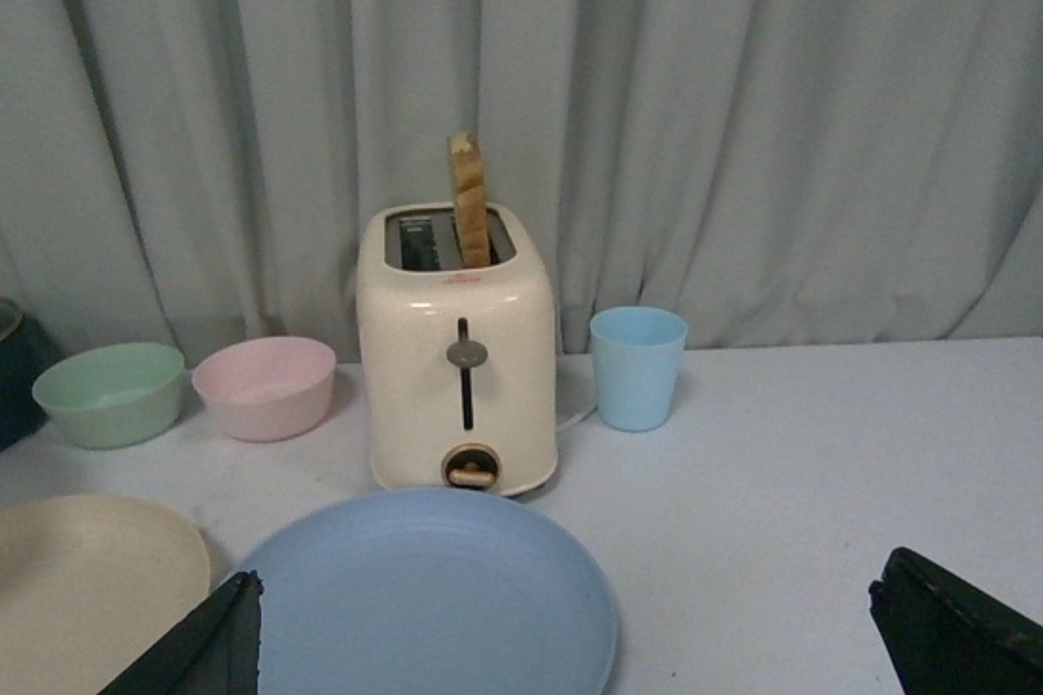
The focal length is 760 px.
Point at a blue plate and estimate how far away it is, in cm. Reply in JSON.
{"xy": [436, 654], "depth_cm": 41.7}
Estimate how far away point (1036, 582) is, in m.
0.462
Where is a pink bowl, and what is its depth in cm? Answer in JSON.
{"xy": [281, 408], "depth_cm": 59.7}
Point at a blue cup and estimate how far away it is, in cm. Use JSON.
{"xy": [635, 396], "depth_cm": 59.3}
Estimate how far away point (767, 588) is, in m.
0.461
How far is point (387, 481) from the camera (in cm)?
52.9
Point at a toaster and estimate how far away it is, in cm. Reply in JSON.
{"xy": [459, 341], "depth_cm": 45.7}
